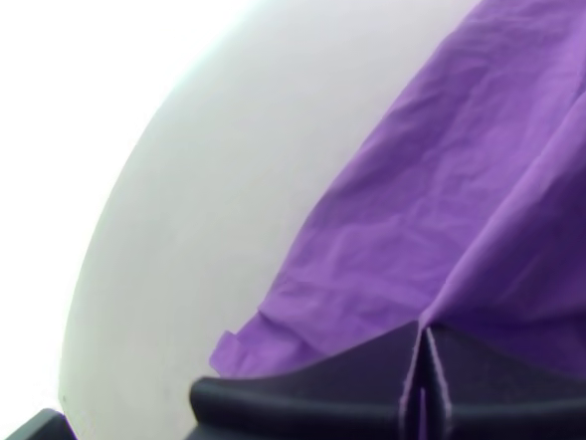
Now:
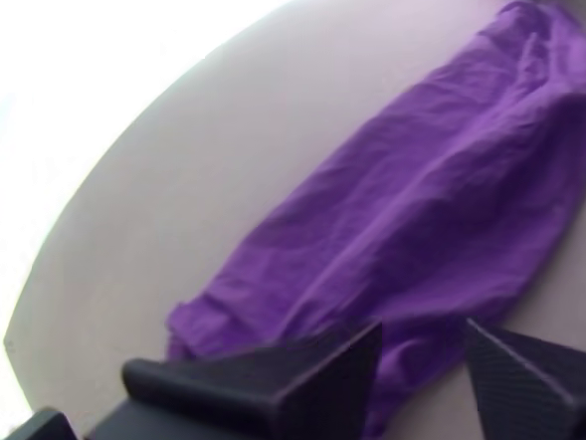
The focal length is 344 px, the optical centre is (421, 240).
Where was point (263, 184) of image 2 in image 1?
[319, 143]
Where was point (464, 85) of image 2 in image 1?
out of view
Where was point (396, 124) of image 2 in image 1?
[486, 34]
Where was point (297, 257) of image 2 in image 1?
[387, 234]
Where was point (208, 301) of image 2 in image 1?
[266, 323]
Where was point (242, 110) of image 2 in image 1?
[276, 63]
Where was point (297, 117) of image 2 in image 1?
[351, 53]
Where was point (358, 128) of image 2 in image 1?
[436, 49]
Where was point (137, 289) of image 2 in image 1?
[179, 314]
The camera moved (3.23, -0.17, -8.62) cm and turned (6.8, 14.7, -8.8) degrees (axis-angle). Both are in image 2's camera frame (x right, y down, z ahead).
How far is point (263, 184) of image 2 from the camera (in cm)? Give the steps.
In image 1: (319, 143)
Lens distortion: too large to triangulate
Depth by eye ≈ 27.2 cm
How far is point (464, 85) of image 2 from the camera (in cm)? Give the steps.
In image 1: out of view, so can't triangulate
Depth by eye ≈ 34.2 cm
